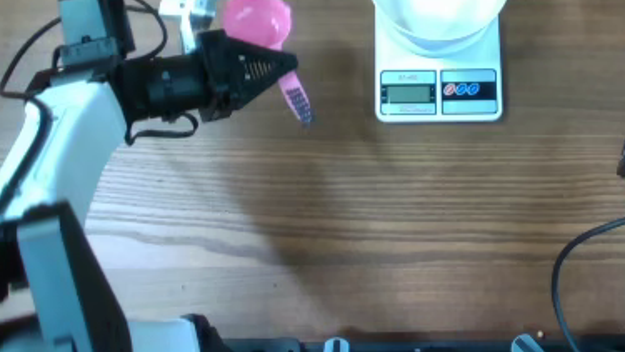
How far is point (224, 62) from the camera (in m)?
0.752
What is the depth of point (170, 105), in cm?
72.8
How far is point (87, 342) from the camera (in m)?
0.434
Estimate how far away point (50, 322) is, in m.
0.433
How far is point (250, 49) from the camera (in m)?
0.777
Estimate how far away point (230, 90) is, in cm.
74.5
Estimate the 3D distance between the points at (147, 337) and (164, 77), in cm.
24.4
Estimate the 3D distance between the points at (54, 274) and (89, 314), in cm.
3.0
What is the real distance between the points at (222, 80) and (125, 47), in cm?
9.6
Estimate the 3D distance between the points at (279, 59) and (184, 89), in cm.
10.8
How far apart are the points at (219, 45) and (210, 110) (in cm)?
7.1
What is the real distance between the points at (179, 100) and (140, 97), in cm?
6.1
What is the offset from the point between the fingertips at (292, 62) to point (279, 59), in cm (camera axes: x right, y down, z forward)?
-1.2, -0.3, -1.2
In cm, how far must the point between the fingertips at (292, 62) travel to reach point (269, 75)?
3.5
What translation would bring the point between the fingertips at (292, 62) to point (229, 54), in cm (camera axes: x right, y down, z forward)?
-5.6, -0.7, -4.8
